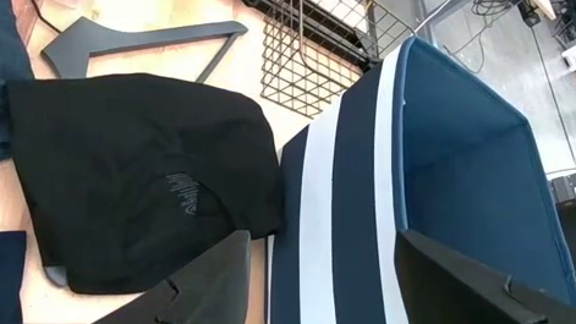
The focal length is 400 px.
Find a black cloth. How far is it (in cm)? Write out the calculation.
Location: (135, 176)
Opposite edges: (25, 190), (280, 173)
Size in pixels = √((280 − 25)² + (190 − 173)²) = 256 px
Actual size ≈ 26.5 cm
Depth = focal length × actual size / size in pixels = 400 × 26.5 / 256 = 41.4 cm
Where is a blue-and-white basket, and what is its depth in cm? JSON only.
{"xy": [427, 165], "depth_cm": 60.4}
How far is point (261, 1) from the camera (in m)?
0.65
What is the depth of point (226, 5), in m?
0.62
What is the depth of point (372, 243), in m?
0.32
